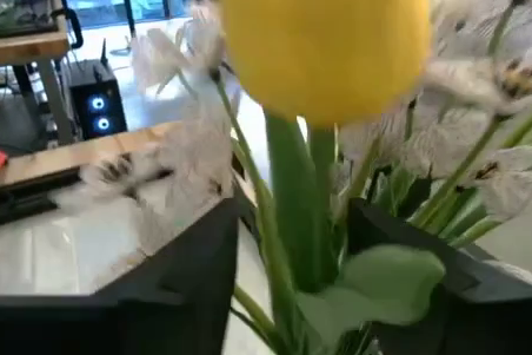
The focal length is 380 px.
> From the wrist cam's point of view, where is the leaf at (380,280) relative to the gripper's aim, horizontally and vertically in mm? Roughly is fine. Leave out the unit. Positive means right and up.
+15, +0
